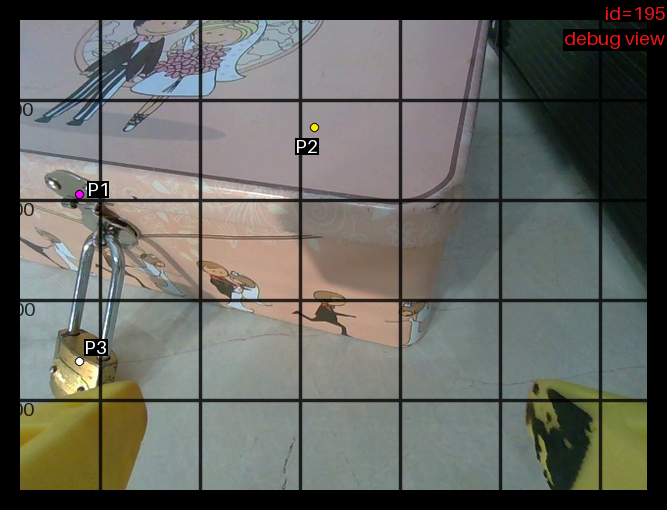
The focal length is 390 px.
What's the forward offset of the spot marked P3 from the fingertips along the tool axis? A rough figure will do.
Something like 2 inches.
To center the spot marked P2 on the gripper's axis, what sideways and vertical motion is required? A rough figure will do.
Move the gripper 0 inches left and 2 inches up.
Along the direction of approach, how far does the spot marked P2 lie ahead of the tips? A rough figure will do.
About 2 inches, forward only.
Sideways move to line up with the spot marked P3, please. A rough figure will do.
Maybe 4 inches left.
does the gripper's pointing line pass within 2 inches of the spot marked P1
Nope.
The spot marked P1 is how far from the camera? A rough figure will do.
Roughly 5 inches from the viewpoint.
